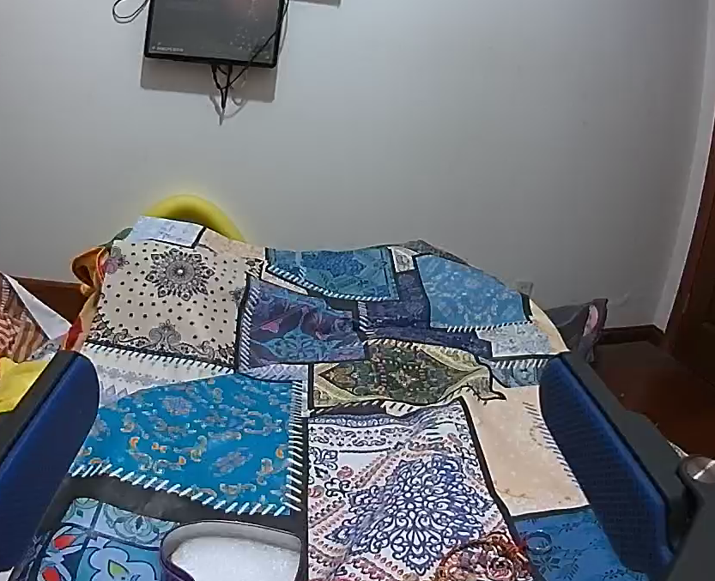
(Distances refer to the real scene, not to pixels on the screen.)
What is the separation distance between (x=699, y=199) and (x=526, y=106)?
3.366 feet

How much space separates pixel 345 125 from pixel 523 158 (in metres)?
0.678

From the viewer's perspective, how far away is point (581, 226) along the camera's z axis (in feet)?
6.563

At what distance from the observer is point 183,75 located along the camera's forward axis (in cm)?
144.8

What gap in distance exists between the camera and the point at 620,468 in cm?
8.5

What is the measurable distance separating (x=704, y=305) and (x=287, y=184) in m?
1.846

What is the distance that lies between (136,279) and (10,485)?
2.451 ft

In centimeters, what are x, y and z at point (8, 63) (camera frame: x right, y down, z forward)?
(-110.3, -67.8, 128.4)

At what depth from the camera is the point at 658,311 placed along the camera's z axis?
7.560 feet

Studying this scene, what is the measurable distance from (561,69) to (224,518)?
1.866 m

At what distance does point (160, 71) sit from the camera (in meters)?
1.427

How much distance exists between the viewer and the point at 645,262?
2.171 meters

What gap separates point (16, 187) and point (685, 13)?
274.9 centimetres

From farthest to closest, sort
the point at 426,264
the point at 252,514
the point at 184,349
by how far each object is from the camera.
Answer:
the point at 426,264, the point at 184,349, the point at 252,514

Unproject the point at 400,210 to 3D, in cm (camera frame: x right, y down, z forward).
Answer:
(14.7, -27.0, 178.6)

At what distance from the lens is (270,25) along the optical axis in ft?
4.528

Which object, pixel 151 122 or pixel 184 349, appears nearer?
pixel 184 349

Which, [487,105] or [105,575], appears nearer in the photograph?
[105,575]

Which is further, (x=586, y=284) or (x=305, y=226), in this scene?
(x=586, y=284)

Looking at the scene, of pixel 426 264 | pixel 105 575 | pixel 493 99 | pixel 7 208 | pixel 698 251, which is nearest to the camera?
pixel 105 575

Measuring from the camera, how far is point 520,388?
0.651m

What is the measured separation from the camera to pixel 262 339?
0.816 metres

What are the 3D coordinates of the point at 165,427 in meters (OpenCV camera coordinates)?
(-0.180, 0.137, 0.473)
